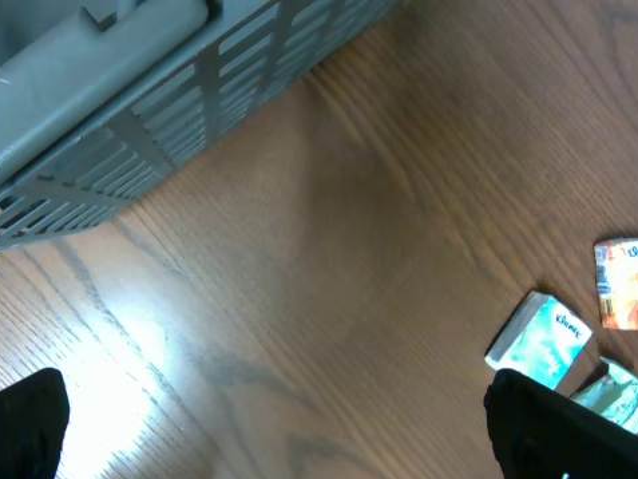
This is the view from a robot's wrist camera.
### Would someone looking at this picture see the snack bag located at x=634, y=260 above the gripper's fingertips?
Yes.

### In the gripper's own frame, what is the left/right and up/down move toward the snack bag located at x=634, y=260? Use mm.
Aligning the claw with the snack bag located at x=634, y=260 in the gripper's own frame takes 298 millimeters right and 97 millimeters down.

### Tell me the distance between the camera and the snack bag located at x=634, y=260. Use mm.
In camera coordinates, the snack bag located at x=634, y=260 has a depth of 354 millimeters.

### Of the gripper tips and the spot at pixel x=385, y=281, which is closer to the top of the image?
The spot at pixel x=385, y=281 is nearer the top of the image than the gripper tips.

